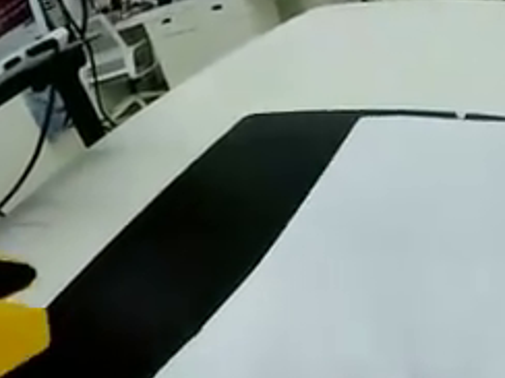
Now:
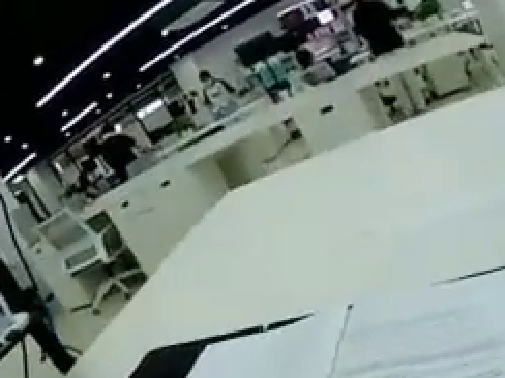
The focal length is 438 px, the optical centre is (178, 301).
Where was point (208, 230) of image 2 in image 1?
[301, 28]
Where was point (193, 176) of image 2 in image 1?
[248, 6]
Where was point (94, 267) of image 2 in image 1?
[117, 80]
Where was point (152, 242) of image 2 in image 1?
[187, 66]
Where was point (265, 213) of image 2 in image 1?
[386, 24]
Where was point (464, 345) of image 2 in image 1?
out of view
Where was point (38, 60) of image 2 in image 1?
out of view
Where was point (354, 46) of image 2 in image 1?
out of view
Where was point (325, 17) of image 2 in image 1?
out of view
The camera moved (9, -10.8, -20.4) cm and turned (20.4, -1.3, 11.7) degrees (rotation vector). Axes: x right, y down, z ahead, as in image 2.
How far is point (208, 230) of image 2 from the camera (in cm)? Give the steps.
In image 1: (301, 28)
Lens distortion: too large to triangulate
Depth by eye ≈ 98.9 cm
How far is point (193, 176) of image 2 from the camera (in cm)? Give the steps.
In image 1: (248, 6)
Lens distortion: too large to triangulate
Depth by eye ≈ 270.7 cm
